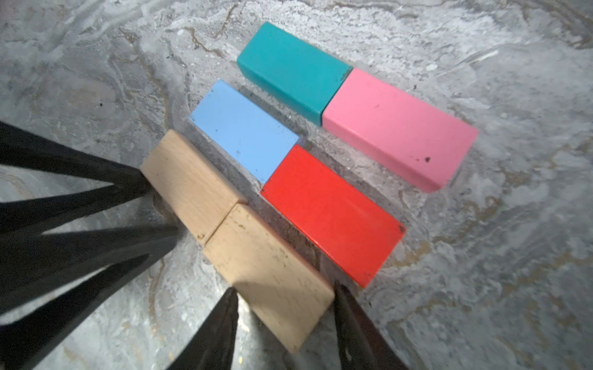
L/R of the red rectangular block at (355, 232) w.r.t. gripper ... right
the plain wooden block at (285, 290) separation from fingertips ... 5 millimeters
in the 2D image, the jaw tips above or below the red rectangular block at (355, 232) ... below
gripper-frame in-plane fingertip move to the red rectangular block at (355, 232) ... right: 28 millimeters, up: 31 millimeters
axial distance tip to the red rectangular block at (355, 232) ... 6 millimeters
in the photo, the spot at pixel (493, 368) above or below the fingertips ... below
